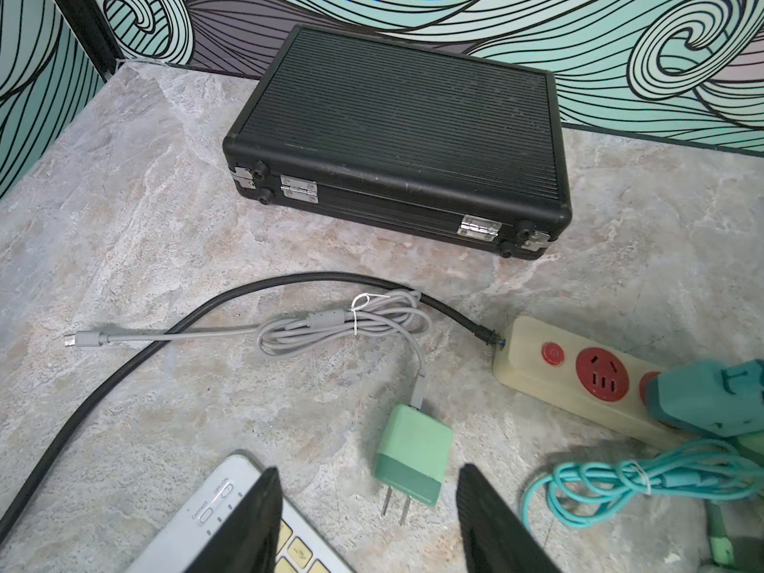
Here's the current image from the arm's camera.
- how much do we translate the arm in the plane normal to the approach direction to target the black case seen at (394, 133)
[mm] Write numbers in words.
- Right twenty-two millimetres and up seventy-seven millimetres.
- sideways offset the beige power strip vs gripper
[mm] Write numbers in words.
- Right one hundred seventeen millimetres.
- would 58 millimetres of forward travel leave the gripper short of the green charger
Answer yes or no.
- Yes.
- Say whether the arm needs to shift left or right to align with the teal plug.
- Right.
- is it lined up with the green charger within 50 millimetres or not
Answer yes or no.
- No.
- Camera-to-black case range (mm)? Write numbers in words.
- Two hundred ninety millimetres.
